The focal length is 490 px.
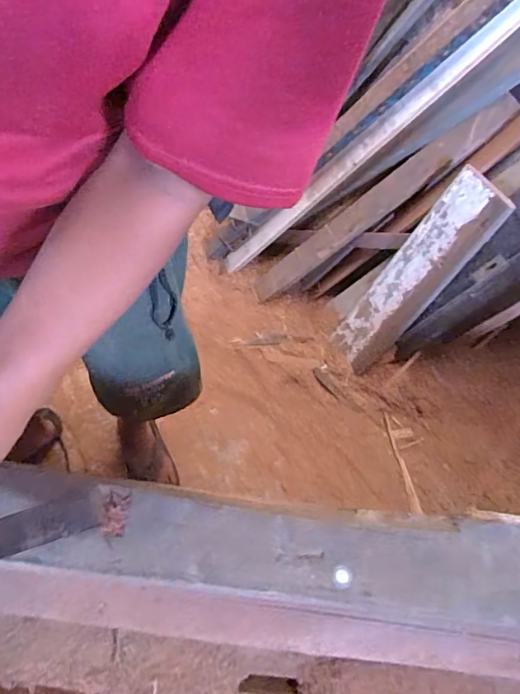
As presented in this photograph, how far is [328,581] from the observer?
0.434 m

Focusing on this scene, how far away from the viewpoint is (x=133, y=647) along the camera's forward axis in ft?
1.759

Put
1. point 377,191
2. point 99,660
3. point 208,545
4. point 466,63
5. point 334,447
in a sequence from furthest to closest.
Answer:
point 334,447
point 377,191
point 466,63
point 99,660
point 208,545

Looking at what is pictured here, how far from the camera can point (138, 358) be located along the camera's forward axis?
24.89 inches

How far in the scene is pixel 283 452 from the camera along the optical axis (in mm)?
1334

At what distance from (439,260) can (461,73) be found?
41.1 cm

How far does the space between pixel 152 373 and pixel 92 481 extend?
26.6 cm

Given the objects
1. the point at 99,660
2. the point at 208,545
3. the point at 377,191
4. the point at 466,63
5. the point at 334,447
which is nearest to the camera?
the point at 208,545

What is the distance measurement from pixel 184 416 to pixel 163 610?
836mm

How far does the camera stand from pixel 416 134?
1163 millimetres

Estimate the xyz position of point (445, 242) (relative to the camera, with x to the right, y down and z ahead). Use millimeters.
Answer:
(405, -241, 1108)

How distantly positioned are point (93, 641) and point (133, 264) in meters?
0.415

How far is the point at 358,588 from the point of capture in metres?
0.435

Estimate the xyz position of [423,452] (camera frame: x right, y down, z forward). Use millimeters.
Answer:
(416, 254, 1394)

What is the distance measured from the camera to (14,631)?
0.515 m

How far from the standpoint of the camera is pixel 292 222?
4.604ft

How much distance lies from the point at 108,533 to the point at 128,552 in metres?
0.022

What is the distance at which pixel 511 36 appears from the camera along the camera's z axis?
0.996 metres

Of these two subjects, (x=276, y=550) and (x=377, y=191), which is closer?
(x=276, y=550)

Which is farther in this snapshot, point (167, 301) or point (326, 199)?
point (326, 199)

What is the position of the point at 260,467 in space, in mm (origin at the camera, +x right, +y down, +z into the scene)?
(-6, 285, 1319)

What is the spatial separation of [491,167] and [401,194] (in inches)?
8.29
